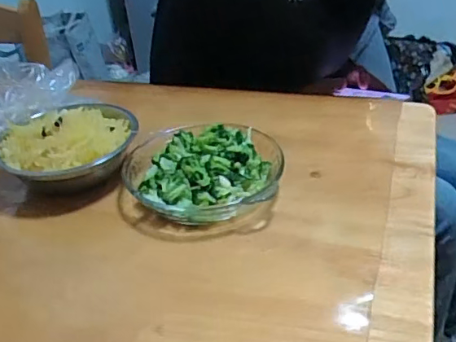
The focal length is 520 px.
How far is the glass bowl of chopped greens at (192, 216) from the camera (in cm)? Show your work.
Opposite edges: (121, 176), (283, 171)
Physical span ≈ 19.5 cm
Apparent span = √((283 − 121)² + (176 − 171)²) = 162 px
Depth = focal length × physical span / apparent span = 520 × 19.5 / 162 = 62.6 cm
